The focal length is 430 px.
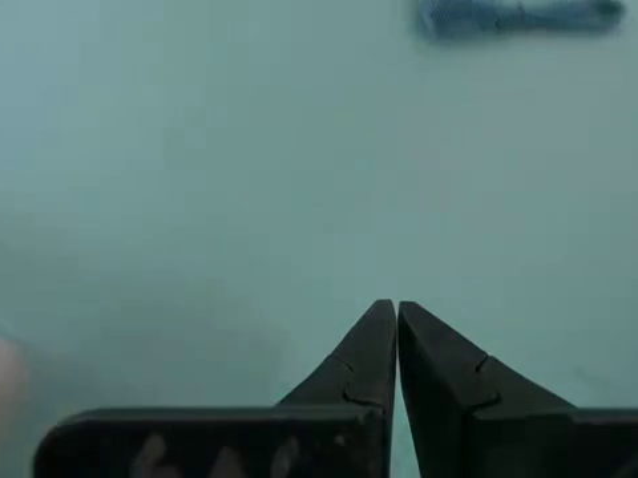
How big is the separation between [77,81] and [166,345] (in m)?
0.153

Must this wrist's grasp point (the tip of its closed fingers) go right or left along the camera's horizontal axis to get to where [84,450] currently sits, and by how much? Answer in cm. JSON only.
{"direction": "left", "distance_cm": 3.9}

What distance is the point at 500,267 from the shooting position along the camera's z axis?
250 millimetres

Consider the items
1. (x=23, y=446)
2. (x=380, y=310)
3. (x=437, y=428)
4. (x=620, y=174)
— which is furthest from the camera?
(x=620, y=174)

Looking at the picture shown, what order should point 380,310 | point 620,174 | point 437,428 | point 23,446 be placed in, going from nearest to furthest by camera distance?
point 437,428
point 380,310
point 23,446
point 620,174

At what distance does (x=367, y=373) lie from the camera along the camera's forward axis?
0.066 m

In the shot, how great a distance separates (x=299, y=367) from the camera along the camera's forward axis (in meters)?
0.224

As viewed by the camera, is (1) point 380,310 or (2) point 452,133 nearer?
(1) point 380,310

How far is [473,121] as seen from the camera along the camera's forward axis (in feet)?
0.892

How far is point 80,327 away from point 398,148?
0.644 feet

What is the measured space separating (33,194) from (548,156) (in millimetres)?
302

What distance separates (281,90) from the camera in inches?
10.31

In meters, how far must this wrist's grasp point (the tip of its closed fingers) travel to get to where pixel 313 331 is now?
0.127

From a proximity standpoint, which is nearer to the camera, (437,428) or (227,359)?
(437,428)

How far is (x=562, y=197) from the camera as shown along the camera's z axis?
26.8 centimetres

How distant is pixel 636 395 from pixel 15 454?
33.0cm

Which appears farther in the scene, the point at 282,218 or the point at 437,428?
the point at 282,218

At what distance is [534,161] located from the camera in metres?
0.271

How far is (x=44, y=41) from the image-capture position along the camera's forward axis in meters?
0.251

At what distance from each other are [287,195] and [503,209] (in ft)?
0.437

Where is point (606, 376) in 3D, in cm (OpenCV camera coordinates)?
(17.3, 8.3, 24.2)

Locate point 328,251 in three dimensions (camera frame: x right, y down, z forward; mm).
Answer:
(6, 7, 242)

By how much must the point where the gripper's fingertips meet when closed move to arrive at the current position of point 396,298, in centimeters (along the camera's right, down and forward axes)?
(2.4, 1.3, 13.2)

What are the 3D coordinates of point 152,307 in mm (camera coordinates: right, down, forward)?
(-83, 35, 225)

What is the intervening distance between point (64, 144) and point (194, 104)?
0.231ft

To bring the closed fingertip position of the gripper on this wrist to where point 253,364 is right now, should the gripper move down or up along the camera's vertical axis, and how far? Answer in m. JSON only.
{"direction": "down", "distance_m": 0.044}

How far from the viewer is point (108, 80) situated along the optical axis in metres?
0.250
